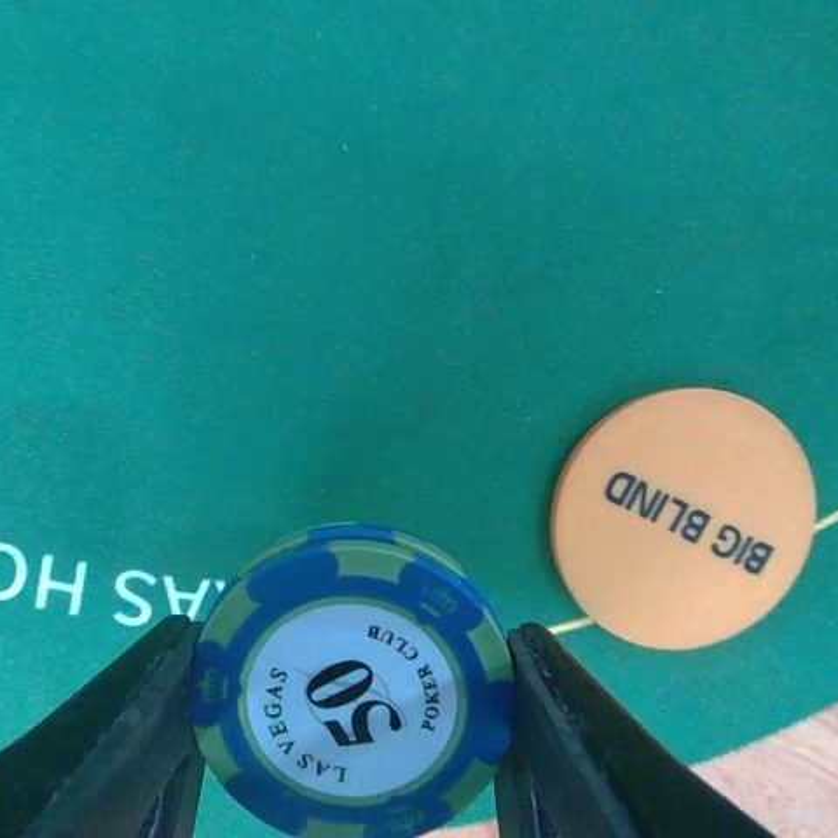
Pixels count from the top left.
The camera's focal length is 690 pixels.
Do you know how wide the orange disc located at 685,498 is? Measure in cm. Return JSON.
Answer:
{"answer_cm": 5}
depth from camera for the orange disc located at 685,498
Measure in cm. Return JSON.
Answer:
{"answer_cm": 12}
